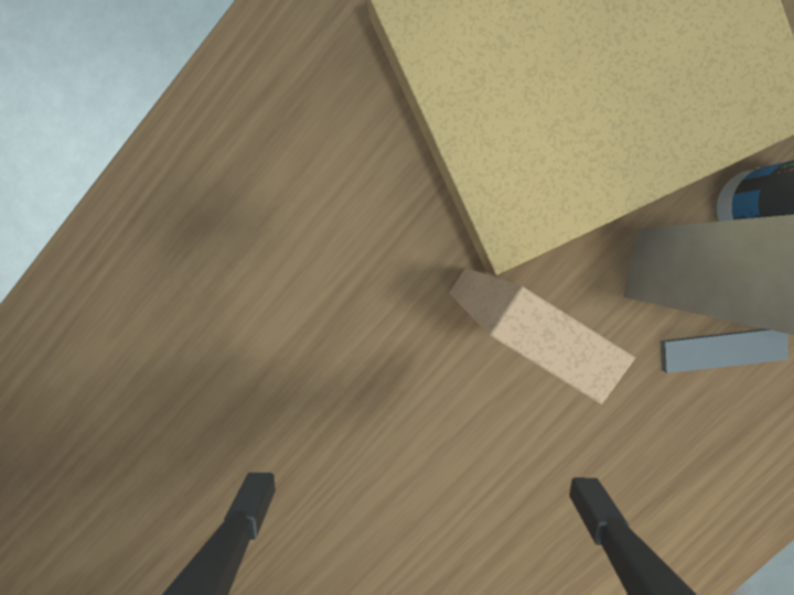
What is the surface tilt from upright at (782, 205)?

approx. 0 deg

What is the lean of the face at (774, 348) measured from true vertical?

approx. 90 deg

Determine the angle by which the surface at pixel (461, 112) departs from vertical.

approx. 90 deg

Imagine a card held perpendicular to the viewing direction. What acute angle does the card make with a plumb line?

approx. 83 deg

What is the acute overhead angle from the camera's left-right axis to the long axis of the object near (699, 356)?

approx. 7 deg

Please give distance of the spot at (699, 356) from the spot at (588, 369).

approx. 9 inches

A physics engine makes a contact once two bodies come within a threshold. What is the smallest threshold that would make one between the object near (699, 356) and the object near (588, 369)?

approx. 5 inches

